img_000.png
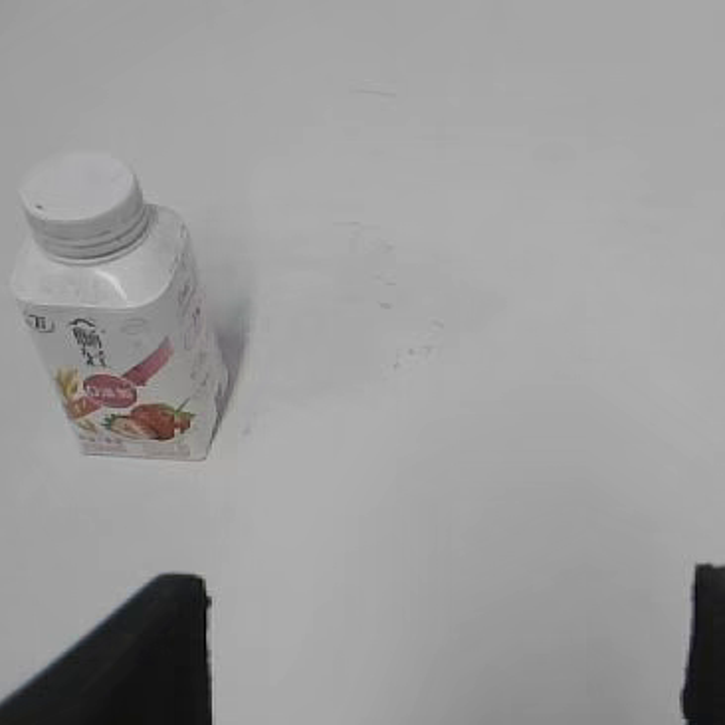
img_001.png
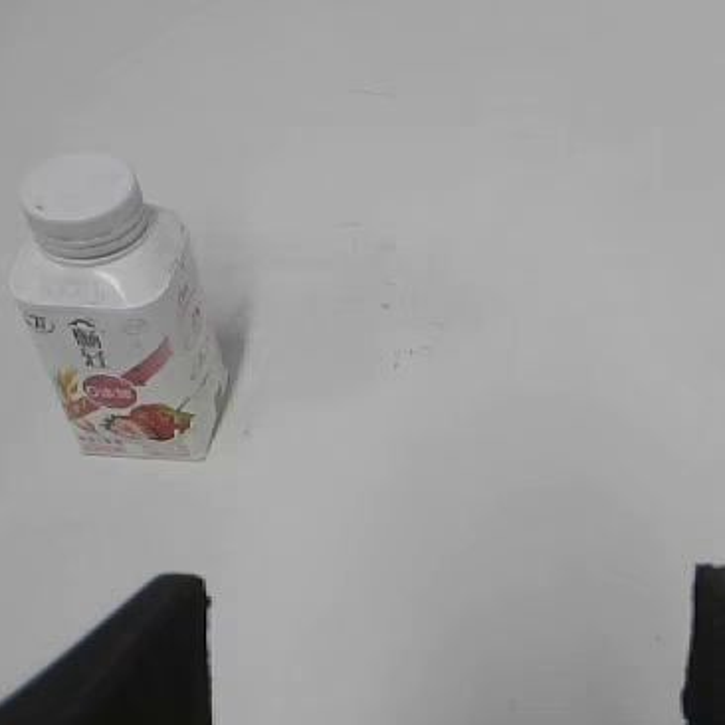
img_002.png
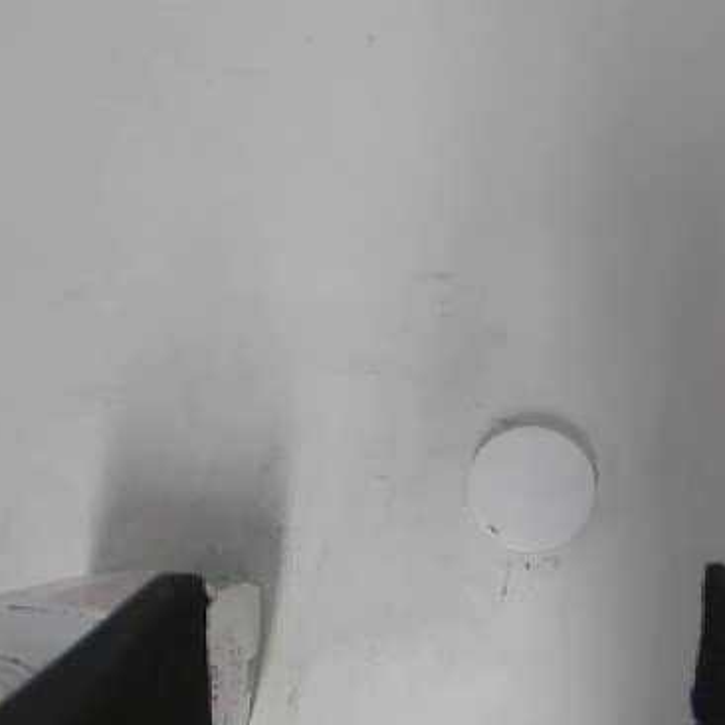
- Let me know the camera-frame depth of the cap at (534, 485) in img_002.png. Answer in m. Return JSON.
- {"estimate_m": 0.297}
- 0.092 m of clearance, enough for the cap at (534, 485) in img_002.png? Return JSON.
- {"estimate": true}
